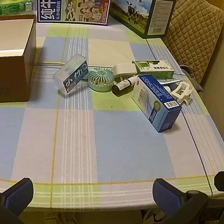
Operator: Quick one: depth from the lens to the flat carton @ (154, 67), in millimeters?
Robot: 545
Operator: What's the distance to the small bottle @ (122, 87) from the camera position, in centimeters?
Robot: 48.0
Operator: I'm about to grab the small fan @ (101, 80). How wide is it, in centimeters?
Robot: 6.3
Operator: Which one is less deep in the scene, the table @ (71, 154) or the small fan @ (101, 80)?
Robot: table
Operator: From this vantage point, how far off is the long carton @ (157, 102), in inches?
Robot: 16.0
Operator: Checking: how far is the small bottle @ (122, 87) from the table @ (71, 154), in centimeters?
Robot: 21.2
